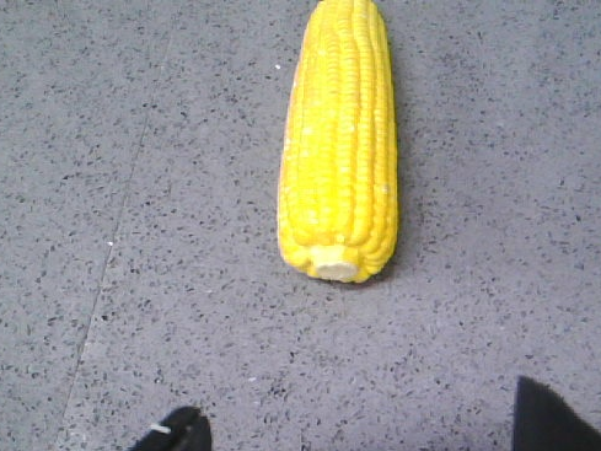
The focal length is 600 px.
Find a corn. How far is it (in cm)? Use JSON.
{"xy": [337, 183], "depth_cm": 24.3}
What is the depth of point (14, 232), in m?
0.286
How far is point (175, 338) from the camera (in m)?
0.259
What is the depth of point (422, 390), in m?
0.247
